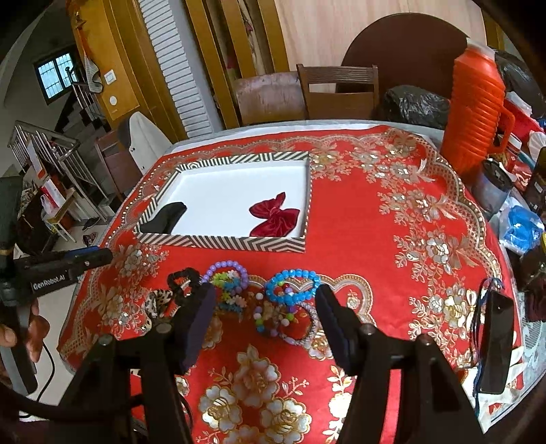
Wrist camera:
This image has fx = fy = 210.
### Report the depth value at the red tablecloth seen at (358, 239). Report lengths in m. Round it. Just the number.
0.29

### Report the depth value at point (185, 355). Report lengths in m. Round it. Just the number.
0.07

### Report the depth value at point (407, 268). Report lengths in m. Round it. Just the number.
0.24

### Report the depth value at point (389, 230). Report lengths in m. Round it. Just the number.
0.29

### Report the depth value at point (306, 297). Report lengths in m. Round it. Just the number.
0.25

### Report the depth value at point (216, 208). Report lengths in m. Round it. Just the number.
0.40

